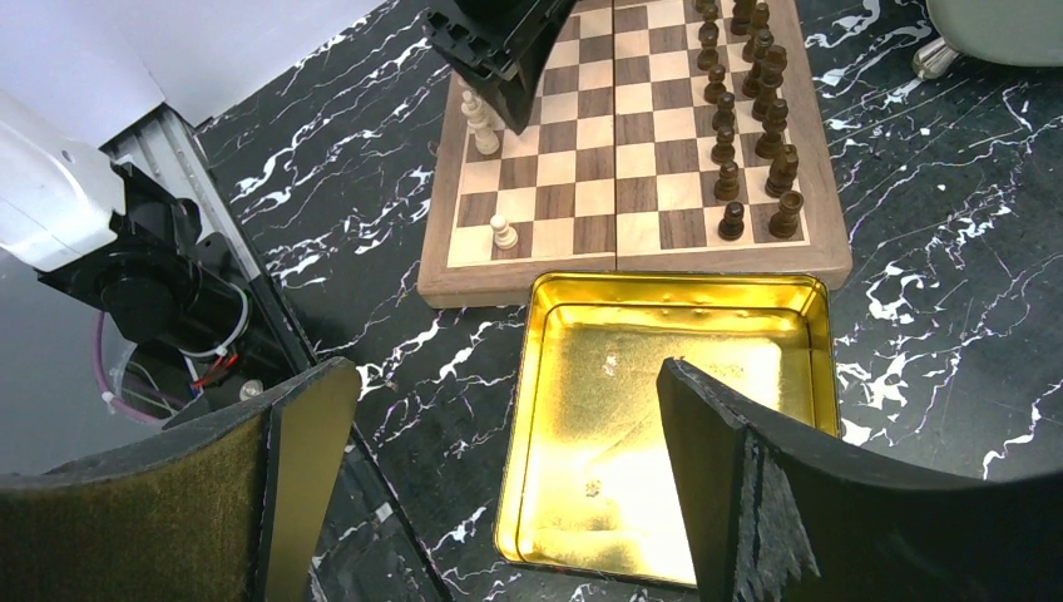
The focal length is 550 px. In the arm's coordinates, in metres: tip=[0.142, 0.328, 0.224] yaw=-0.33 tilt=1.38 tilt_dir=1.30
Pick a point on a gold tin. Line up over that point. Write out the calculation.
Gold tin: at (588, 507)
Going straight down, the gripper lands at: (602, 494)
Gap right in the image ≈ -0.008 m
Gap up in the image ≈ -0.006 m
Image right, in the arm's axes = (cos(yaw), sin(yaw)) = (cos(-0.33), sin(-0.33)) = (0.946, -0.324)
Image up, in the arm's axes = (-sin(yaw), cos(yaw)) = (0.324, 0.946)
Move = gap right × image right + gap up × image up = -0.008 × (0.946, -0.324) + (-0.006) × (0.324, 0.946) = (-0.010, -0.003) m
New position = tip + move = (0.142, 0.328) + (-0.010, -0.003) = (0.132, 0.325) m
Length of the move = √((-0.010)² + (-0.003)²) = 0.010 m
Lined up before the move (within 0.02 m)? 0.010 < 0.02, so yes
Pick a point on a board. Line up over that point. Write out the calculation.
Board: at (599, 181)
Going straight down, the gripper lands at: (602, 494)
Gap right in the image ≈ 0.017 m
Gap up in the image ≈ 0.213 m
Image right, in the arm's axes = (cos(yaw), sin(yaw)) = (cos(-0.33), sin(-0.33)) = (0.946, -0.324)
Image up, in the arm's axes = (-sin(yaw), cos(yaw)) = (0.324, 0.946)
Move = gap right × image right + gap up × image up = 0.017 × (0.946, -0.324) + 0.213 × (0.324, 0.946) = (0.085, 0.196) m
New position = tip + move = (0.142, 0.328) + (0.085, 0.196) = (0.227, 0.524) m
Length of the move = √(0.085² + 0.196²) = 0.214 m
Lined up before the move (within 0.02 m)? 0.214 ≥ 0.02, so no
